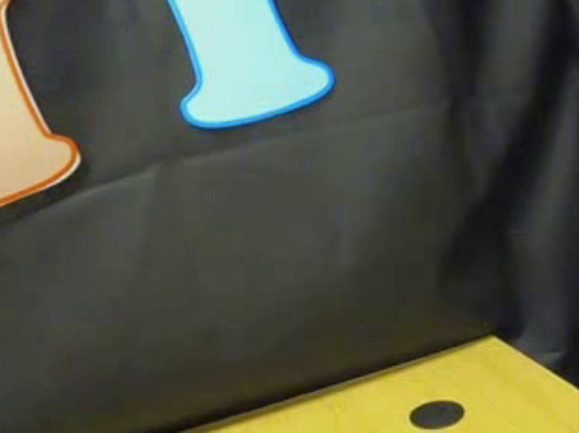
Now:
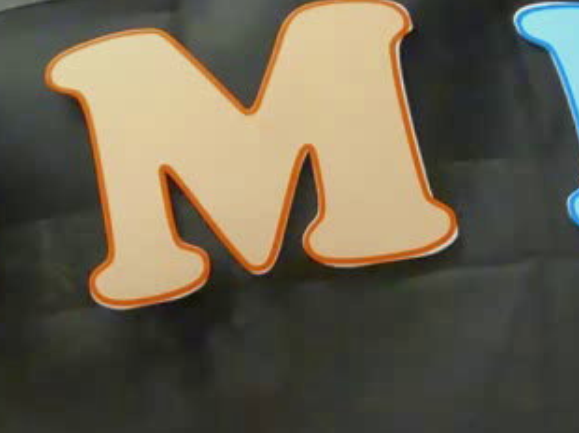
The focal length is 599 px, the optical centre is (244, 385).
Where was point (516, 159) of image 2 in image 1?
[130, 80]
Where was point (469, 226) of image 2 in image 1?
[92, 150]
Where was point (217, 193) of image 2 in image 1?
out of view
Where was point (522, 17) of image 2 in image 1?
out of view
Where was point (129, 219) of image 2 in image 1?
out of view
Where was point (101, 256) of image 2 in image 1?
out of view
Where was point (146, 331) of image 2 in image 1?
out of view
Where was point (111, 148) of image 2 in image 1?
out of view
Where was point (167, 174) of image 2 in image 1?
out of view
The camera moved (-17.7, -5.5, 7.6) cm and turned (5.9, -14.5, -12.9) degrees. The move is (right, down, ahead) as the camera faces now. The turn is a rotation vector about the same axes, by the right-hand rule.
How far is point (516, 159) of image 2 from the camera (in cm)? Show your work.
Match in image 1: (130, 80)
Lens distortion: too large to triangulate
Depth ≈ 52.6 cm
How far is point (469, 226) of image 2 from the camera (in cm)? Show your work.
Match in image 1: (92, 150)
Lens distortion: too large to triangulate
Depth ≈ 54.3 cm
